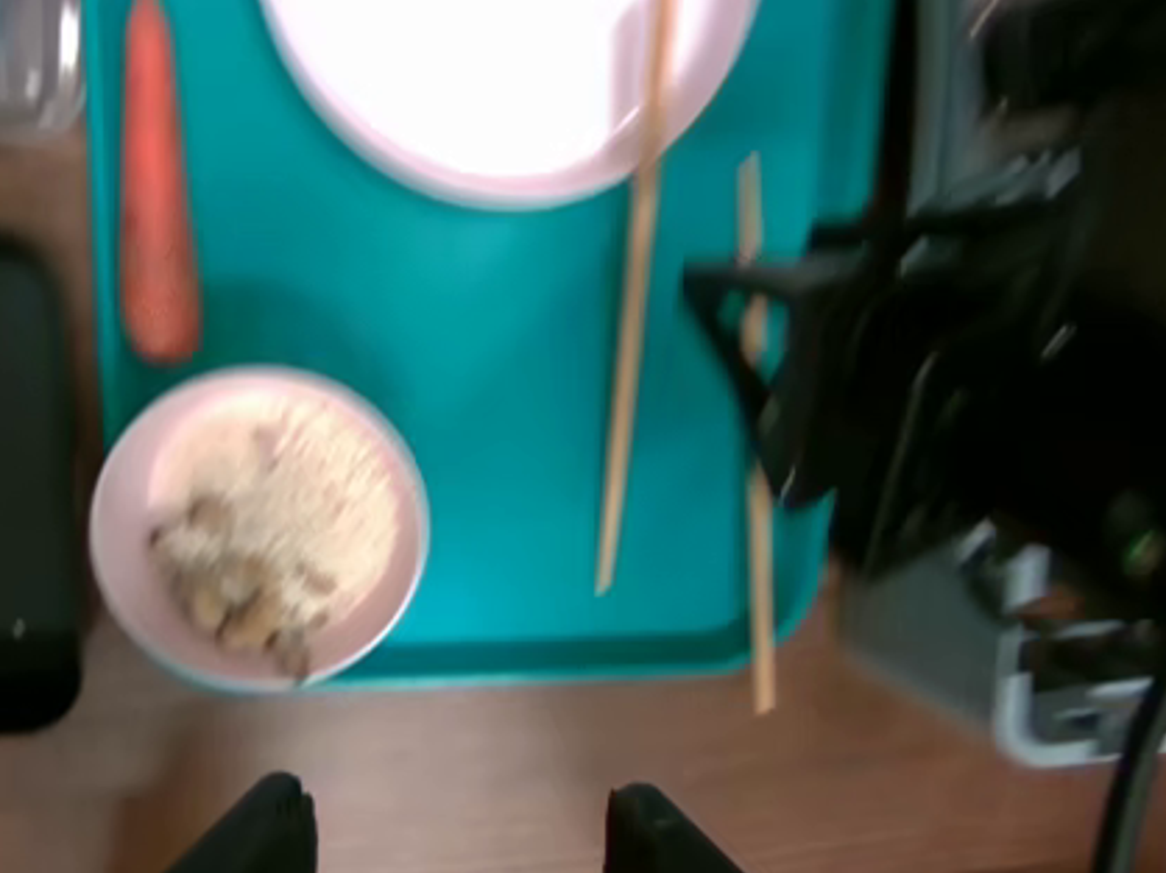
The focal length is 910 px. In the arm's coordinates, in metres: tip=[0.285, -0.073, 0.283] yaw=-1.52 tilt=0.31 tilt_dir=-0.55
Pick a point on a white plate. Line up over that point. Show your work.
White plate: pixel (475, 87)
Spot straight below the gripper: (340, 448)
Gap right in the picture ≈ 0.054 m
Gap up in the picture ≈ 0.136 m
Picture right, in the arm's axes = (cos(yaw), sin(yaw)) = (cos(-1.52), sin(-1.52)) = (0.051, -0.999)
Picture up, in the arm's axes = (-sin(yaw), cos(yaw)) = (0.999, 0.051)
Move = gap right * picture right + gap up * picture up = 0.054 * (0.051, -0.999) + 0.136 * (0.999, 0.051) = (0.139, -0.047) m
Goal = tip + move = (0.285, -0.073) + (0.139, -0.047) = (0.424, -0.120) m
Length of the move = sqrt(0.139^2 + (-0.047)^2) = 0.147 m
Lined up before the move (within 0.02 m)? 0.147 >= 0.02, so no
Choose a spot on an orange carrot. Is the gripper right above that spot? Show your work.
Orange carrot: pixel (160, 283)
Spot straight below the gripper: (340, 448)
Gap right in the picture ≈ -0.064 m
Gap up in the picture ≈ 0.061 m
Picture right, in the arm's axes = (cos(yaw), sin(yaw)) = (cos(-1.52), sin(-1.52)) = (0.051, -0.999)
Picture up, in the arm's axes = (-sin(yaw), cos(yaw)) = (0.999, 0.051)
Move = gap right * picture right + gap up * picture up = -0.064 * (0.051, -0.999) + 0.061 * (0.999, 0.051) = (0.058, 0.067) m
Goal = tip + move = (0.285, -0.073) + (0.058, 0.067) = (0.343, -0.006) m
Length of the move = sqrt(0.058^2 + 0.067^2) = 0.089 m
Lined up (within 0.02 m)? 0.089 >= 0.02, so no
